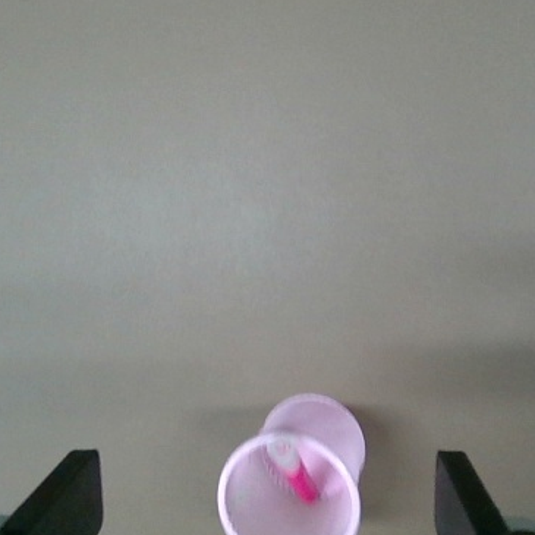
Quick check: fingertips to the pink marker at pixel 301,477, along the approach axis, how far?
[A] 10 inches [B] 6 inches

A

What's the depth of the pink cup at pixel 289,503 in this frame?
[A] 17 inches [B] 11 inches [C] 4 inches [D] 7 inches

A

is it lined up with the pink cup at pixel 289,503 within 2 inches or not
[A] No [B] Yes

A

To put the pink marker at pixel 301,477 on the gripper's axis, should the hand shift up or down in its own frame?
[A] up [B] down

B

